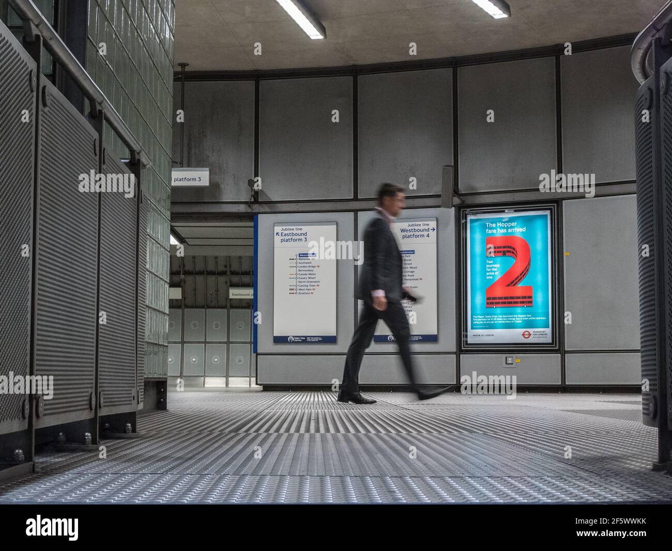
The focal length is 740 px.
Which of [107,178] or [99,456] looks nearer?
[99,456]

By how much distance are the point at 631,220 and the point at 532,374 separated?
8.42 feet

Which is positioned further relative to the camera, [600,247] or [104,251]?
[600,247]

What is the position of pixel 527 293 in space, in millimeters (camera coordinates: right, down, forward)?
(2778, 255, 10703)

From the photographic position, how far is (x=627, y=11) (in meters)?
9.80

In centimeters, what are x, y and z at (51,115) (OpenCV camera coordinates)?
(-94, -53, 243)

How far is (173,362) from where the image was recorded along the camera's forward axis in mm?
15609

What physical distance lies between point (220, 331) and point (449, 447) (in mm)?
13156

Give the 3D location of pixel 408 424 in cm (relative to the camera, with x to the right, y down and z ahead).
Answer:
(42, 86, 425)

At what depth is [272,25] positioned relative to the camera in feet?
33.9

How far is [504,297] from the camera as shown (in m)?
10.7

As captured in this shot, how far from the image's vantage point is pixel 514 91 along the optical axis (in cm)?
1120

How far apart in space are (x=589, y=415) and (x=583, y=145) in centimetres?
653

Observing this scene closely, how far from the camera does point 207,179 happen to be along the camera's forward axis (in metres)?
11.5

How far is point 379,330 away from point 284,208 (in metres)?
2.45

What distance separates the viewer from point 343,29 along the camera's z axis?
10492 millimetres

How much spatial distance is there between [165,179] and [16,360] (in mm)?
4662

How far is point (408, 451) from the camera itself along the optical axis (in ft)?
9.30

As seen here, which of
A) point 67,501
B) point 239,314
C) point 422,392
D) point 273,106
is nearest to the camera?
point 67,501

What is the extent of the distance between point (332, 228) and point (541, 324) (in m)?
3.45

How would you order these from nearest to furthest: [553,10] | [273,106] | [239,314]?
[553,10]
[273,106]
[239,314]

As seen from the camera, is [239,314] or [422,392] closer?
[422,392]

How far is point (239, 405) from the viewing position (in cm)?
686
